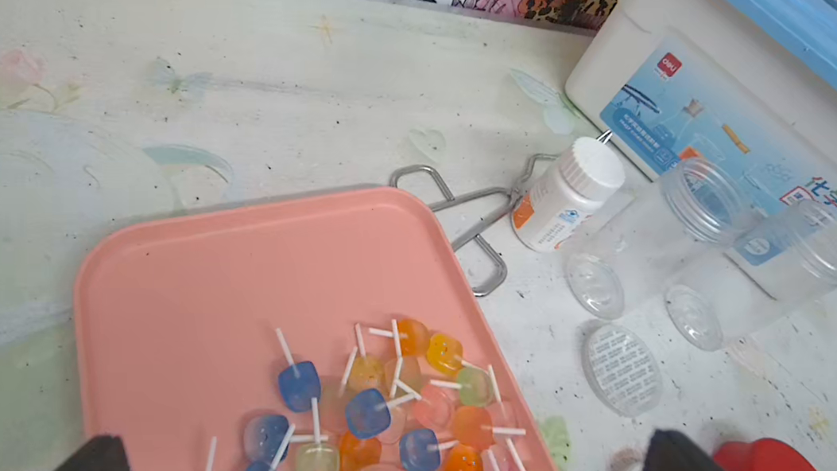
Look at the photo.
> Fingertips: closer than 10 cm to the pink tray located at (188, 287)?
No.
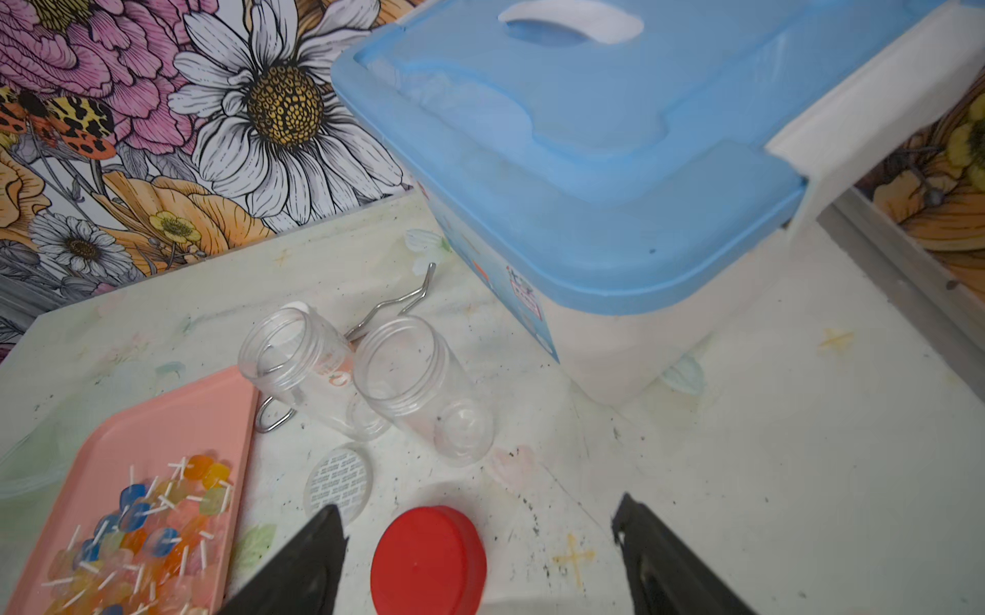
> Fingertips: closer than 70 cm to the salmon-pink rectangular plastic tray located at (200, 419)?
Yes.
